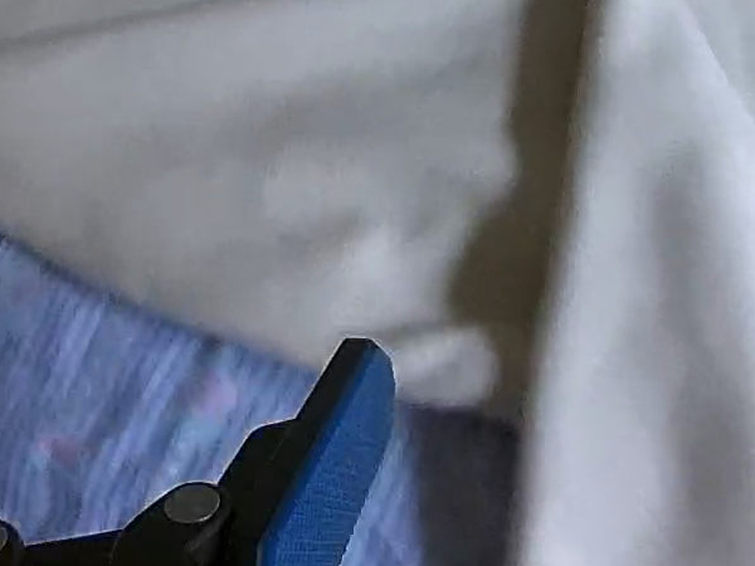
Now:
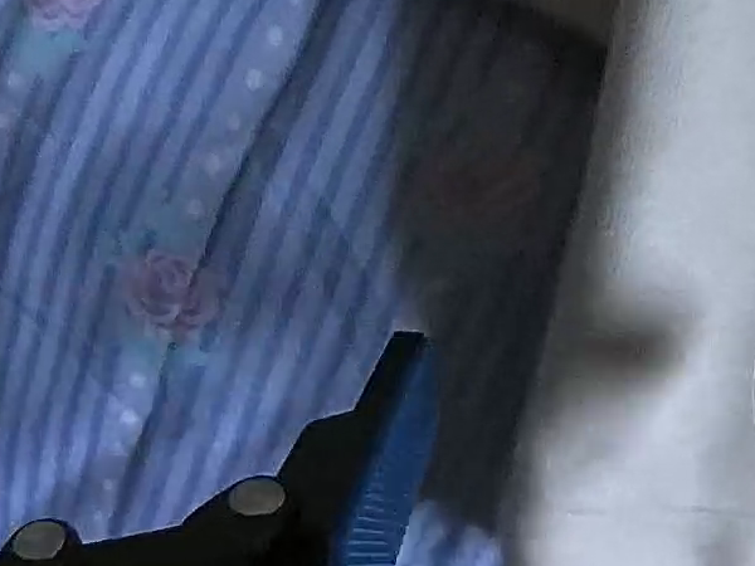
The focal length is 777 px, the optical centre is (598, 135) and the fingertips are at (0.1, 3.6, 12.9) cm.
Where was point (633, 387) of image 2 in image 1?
out of view
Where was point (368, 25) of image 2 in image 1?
[394, 427]
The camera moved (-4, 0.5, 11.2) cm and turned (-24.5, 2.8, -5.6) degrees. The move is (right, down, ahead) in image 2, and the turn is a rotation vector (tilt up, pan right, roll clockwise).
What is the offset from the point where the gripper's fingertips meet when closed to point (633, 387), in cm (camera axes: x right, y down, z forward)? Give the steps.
Same point in image 1: out of view, so can't triangulate
Depth by eye ≈ 12.2 cm
Right of the camera ≈ 0.6 cm
Down from the camera ≈ 4.1 cm
From the fingertips = (right, down, depth) − fingertips = (0.6, 4.1, 12.2) − (0.1, 3.6, 12.9) = (0.5, 0.5, -0.7) cm
Between the fingers? yes
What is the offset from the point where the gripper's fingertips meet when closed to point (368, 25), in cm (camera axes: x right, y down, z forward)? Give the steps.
Same point in image 1: (394, 427)
Lens distortion: too large to triangulate
Depth by eye ≈ 14.7 cm
Right of the camera ≈ -4.5 cm
Down from the camera ≈ -2.2 cm
From the fingertips = (right, down, depth) − fingertips = (-4.5, -2.2, 14.7) − (0.1, 3.6, 12.9) = (-4.6, -5.8, 1.8) cm
Between the fingers? no
